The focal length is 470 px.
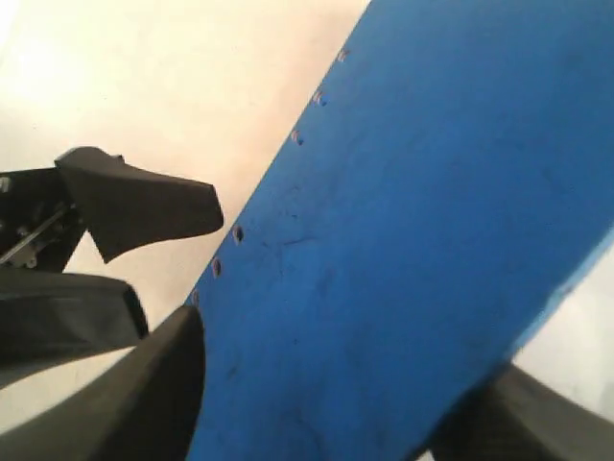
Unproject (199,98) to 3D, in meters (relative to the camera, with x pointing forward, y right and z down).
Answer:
(0.317, -0.071, -0.075)

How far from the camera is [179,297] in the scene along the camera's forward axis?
272 millimetres

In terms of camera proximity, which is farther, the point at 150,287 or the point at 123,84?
the point at 123,84

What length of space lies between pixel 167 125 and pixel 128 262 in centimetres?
9.9

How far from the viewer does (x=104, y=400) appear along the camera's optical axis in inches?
2.94

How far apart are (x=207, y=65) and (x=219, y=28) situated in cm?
2.7

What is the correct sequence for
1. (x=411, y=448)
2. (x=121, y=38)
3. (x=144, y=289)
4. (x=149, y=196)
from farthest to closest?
1. (x=121, y=38)
2. (x=144, y=289)
3. (x=149, y=196)
4. (x=411, y=448)

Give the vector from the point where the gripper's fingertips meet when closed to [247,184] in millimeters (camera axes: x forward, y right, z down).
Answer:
(139, -32, -46)

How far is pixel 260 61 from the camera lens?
0.281m

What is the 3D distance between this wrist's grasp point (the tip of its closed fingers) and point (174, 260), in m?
0.183

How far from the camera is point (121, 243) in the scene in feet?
0.674

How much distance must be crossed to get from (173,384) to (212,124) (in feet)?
0.742

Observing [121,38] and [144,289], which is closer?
[144,289]

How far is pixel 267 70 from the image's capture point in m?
0.274

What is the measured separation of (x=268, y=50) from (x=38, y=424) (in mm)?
245

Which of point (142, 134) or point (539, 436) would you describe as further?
point (142, 134)

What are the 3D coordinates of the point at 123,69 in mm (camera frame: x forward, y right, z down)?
(415, -159, -122)

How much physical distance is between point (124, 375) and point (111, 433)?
0.061 ft

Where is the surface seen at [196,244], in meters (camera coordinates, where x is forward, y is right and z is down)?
(0.275, -0.064, 0.020)

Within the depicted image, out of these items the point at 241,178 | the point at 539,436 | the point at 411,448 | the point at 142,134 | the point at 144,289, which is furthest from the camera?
the point at 142,134

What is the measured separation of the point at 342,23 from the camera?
0.242m

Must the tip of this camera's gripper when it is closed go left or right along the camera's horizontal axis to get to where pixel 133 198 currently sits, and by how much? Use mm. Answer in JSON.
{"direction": "left", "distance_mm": 71}

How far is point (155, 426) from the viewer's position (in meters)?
0.082

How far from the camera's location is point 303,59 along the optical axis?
254mm

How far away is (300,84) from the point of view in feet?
0.824

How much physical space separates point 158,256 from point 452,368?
24.4 centimetres

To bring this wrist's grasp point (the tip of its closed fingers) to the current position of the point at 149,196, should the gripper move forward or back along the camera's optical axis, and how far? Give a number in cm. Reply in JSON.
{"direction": "forward", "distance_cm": 7.8}
